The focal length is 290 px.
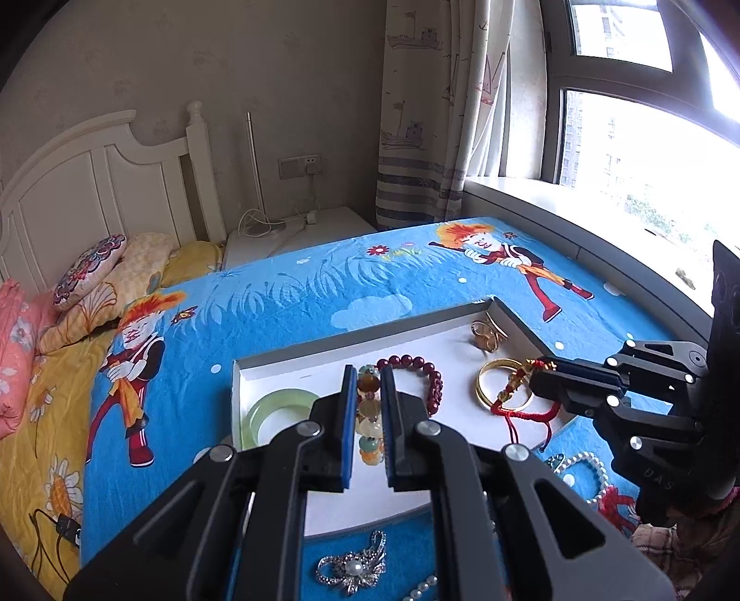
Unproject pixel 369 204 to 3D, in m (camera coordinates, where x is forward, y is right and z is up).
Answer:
(1.231, -0.001, 0.452)

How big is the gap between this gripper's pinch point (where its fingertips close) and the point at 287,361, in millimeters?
157

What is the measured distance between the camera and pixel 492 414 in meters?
0.222

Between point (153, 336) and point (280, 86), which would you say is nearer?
point (153, 336)

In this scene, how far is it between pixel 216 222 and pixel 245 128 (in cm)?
38.6

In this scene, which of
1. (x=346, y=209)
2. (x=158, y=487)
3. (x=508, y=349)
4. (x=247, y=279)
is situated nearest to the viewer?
(x=158, y=487)

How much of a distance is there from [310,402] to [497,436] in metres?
0.162

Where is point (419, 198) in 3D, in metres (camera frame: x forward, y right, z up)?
(0.896, 0.165, 0.354)

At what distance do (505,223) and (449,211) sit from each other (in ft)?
0.619

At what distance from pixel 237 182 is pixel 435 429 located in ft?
3.768

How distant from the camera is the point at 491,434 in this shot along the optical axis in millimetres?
207

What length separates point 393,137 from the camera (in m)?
0.825

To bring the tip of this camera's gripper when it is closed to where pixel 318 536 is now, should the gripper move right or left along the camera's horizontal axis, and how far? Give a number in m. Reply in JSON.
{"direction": "left", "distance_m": 0.030}

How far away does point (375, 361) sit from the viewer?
27.9 centimetres

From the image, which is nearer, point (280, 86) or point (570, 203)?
point (570, 203)

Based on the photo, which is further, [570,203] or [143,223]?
[143,223]

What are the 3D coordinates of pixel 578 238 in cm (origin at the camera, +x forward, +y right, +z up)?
(44.6, 41.6, 13.1)

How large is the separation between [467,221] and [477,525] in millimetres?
638

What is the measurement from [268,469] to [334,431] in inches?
1.03

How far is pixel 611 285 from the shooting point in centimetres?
38.3

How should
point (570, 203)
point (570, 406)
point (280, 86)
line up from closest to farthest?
point (570, 406)
point (570, 203)
point (280, 86)

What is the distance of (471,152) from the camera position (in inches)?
24.77

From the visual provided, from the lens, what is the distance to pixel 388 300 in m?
0.368

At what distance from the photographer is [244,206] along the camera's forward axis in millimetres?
1017

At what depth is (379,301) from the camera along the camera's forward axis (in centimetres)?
36.6

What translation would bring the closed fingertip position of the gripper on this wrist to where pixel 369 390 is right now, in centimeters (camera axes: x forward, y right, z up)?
(-0.6, 0.0, -0.4)

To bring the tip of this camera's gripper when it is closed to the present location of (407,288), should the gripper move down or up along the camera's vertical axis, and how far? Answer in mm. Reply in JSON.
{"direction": "up", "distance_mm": 57}
